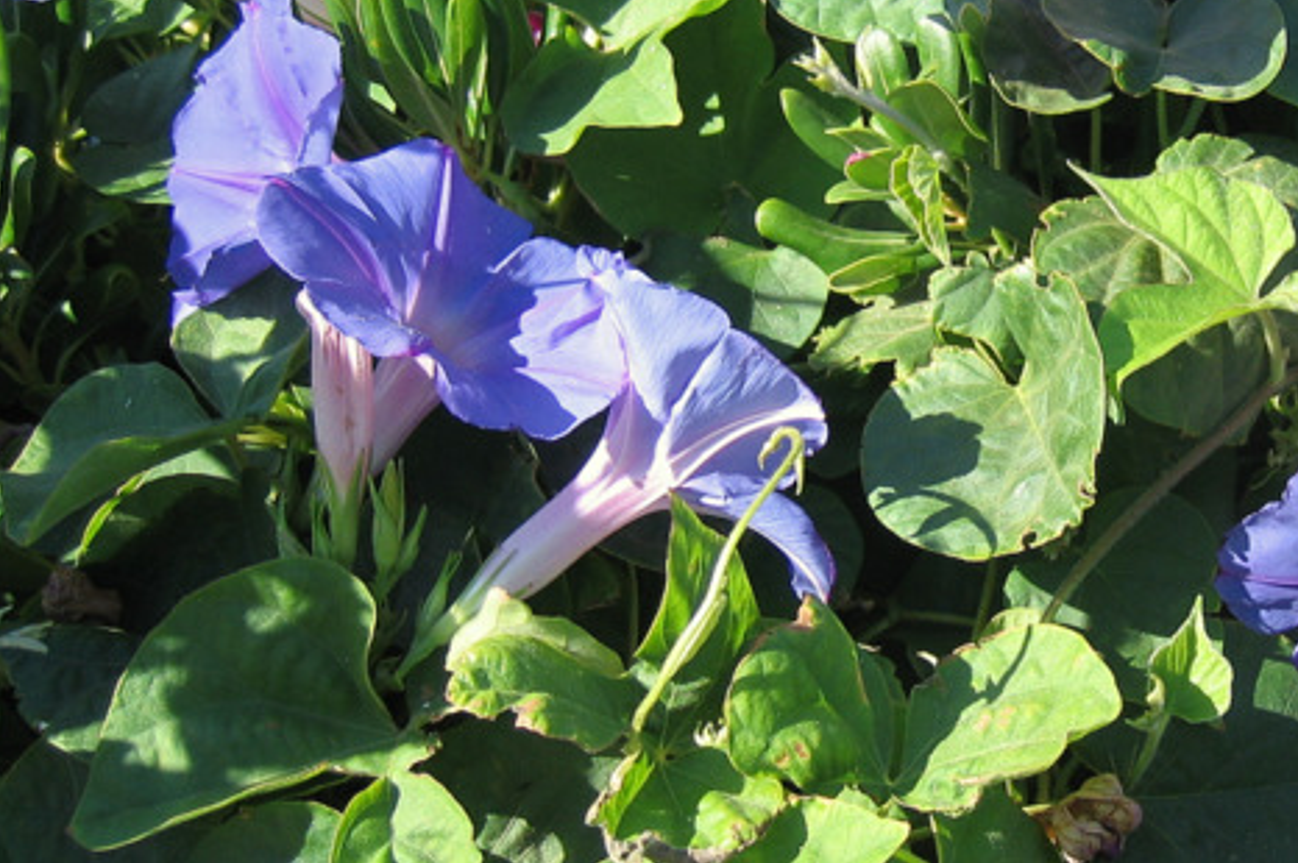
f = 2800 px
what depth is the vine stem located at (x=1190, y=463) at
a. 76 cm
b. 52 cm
b. 52 cm
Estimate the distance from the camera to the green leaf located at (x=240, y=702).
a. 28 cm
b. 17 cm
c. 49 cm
c. 49 cm
